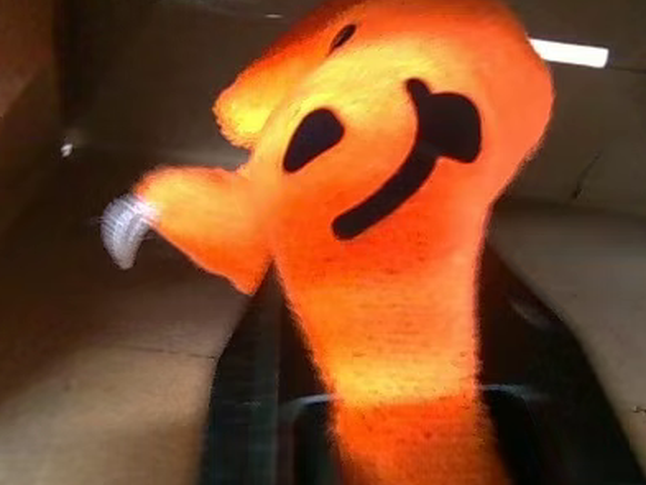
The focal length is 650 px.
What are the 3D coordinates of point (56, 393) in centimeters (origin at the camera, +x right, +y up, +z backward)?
(-7.0, -4.0, -17.1)

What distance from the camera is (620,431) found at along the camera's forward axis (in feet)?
0.21

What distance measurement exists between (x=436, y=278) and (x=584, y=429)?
0.02 meters

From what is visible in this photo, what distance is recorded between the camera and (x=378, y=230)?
2.88 inches

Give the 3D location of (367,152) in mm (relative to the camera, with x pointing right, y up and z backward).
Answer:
(5, 11, -75)

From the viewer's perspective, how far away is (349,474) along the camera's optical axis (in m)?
0.07

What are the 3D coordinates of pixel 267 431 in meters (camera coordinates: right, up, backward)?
(-0.005, -0.018, -0.063)

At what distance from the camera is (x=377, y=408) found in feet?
0.22

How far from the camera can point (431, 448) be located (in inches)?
2.60

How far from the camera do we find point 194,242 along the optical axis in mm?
102

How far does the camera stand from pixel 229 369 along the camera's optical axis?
0.07 m

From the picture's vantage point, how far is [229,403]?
0.07 metres

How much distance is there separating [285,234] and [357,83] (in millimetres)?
22

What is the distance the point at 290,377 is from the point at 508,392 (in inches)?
0.88

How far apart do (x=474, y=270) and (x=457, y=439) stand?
18 mm

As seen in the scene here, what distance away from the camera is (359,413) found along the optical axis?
68 millimetres

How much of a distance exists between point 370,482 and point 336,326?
1.6 cm
